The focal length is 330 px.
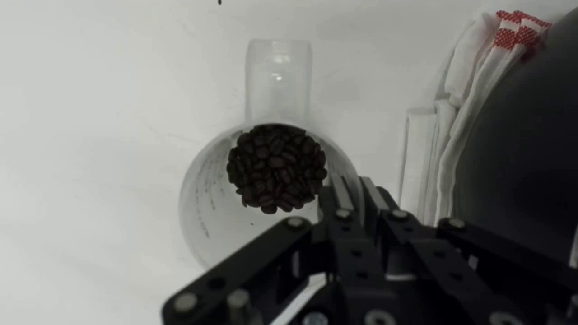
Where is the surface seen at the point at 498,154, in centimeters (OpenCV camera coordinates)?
(9.8, -0.4, 15.6)

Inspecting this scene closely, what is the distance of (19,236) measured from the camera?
24.4cm

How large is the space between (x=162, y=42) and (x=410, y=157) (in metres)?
0.18

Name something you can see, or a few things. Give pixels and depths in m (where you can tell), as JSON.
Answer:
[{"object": "cup", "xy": [198, 189]}, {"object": "clear handle", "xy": [279, 76]}, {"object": "folded cloth", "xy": [420, 158], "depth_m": 0.221}]

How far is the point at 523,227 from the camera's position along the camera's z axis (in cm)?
13.3

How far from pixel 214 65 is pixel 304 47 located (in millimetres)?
59

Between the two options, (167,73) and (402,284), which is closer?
(402,284)

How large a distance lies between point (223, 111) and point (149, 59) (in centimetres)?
5.7

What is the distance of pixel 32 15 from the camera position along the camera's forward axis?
0.21 m

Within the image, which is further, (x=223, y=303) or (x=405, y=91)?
(x=405, y=91)

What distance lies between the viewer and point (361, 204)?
16.0 cm

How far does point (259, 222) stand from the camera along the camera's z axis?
0.751ft

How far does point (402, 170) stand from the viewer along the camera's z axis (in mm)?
227

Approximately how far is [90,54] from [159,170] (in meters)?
0.09

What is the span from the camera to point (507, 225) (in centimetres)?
14.1

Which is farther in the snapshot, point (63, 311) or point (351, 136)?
point (63, 311)

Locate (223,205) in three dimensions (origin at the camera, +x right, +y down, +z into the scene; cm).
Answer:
(-4.3, 2.7, 21.8)

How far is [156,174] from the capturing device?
9.10 inches
